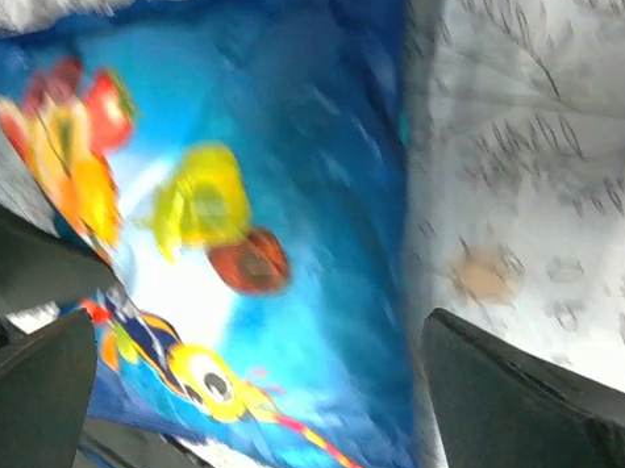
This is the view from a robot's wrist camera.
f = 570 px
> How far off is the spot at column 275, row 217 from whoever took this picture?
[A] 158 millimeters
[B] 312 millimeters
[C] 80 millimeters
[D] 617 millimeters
[A] 158 millimeters
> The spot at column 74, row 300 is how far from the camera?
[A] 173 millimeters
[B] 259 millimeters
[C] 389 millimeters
[B] 259 millimeters
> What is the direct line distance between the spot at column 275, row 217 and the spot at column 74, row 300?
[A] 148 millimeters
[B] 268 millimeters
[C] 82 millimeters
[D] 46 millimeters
[A] 148 millimeters
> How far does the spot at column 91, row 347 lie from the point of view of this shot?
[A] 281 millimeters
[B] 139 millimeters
[B] 139 millimeters
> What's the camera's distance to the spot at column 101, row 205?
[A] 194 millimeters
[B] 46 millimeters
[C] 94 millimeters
[A] 194 millimeters
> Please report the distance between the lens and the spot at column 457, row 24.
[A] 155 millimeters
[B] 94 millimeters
[A] 155 millimeters
